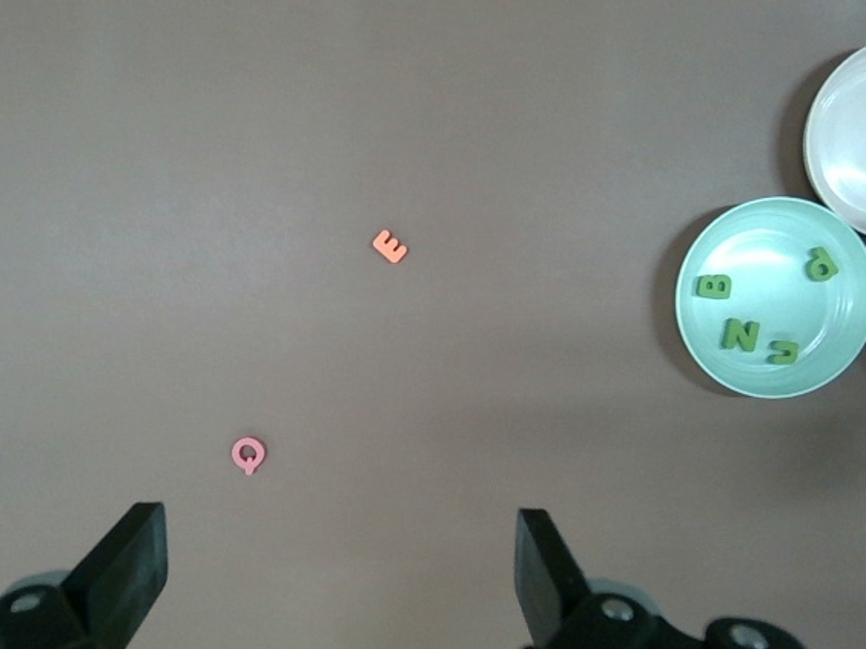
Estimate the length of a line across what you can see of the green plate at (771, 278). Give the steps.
True size ≈ 19.7 cm
Edge pixels: (770, 198), (770, 398)
Apparent size = 398 - 198 = 200 px
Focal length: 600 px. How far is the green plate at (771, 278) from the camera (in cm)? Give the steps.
Depth = focal length × true size / apparent size = 600 × 19.7 / 200 = 59.1 cm
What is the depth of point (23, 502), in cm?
62.2
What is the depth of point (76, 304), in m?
0.612
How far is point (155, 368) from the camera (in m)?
0.614
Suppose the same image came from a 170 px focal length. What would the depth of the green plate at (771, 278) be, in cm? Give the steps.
Depth = focal length × true size / apparent size = 170 × 19.7 / 200 = 16.7 cm
